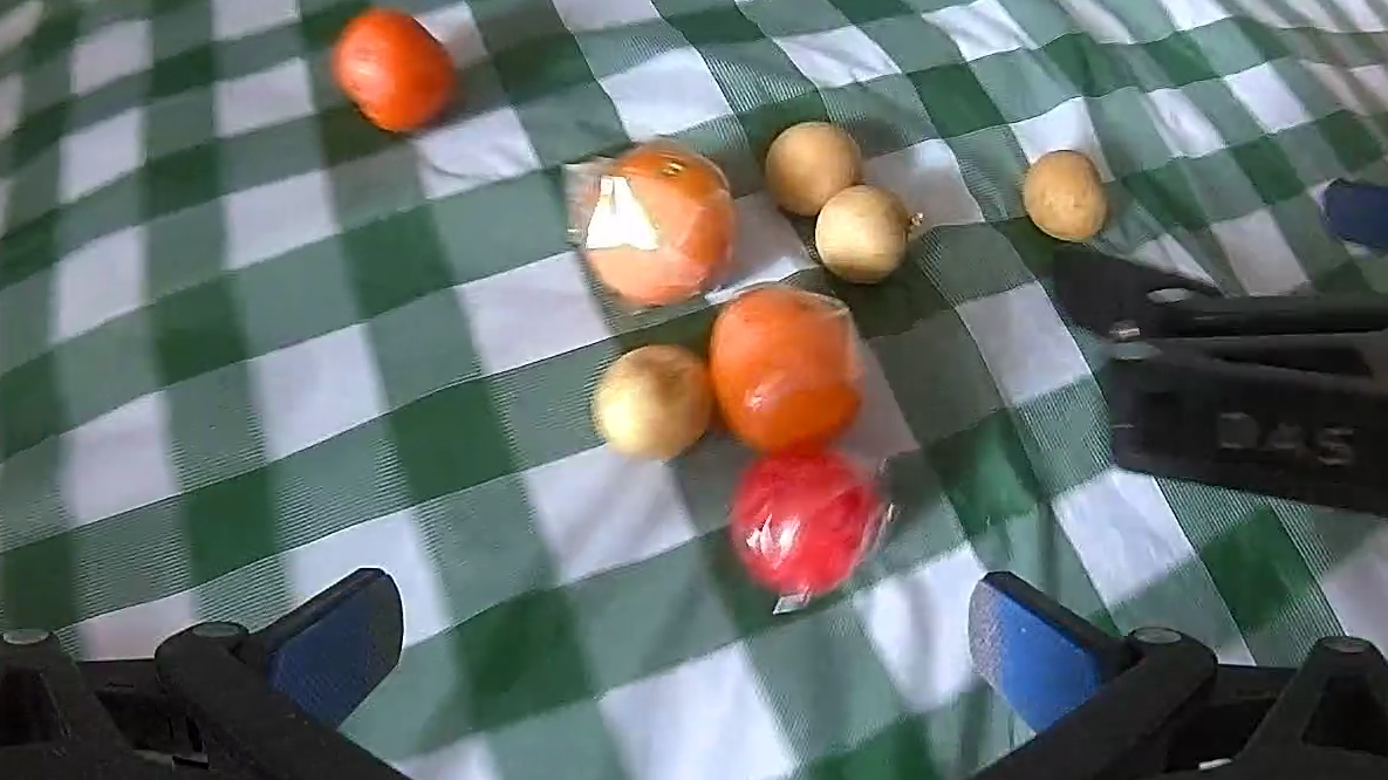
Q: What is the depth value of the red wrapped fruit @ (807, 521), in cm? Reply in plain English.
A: From where the picture was taken, the red wrapped fruit @ (807, 521) is about 17.3 centimeters away.
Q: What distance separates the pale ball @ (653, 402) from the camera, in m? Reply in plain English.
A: Seen from the camera, the pale ball @ (653, 402) lies at a depth of 0.188 meters.
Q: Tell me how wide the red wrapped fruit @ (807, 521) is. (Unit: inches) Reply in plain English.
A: Measured across, the red wrapped fruit @ (807, 521) comes to 1.3 inches.
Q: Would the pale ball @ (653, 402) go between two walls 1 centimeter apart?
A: no
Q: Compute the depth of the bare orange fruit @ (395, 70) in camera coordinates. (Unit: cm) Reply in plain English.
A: Relative to the camera, the bare orange fruit @ (395, 70) sits at a depth of 22.4 centimeters.
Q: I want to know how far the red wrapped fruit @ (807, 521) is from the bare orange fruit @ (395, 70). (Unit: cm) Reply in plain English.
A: distance from the red wrapped fruit @ (807, 521) to the bare orange fruit @ (395, 70) is roughly 16.3 centimeters
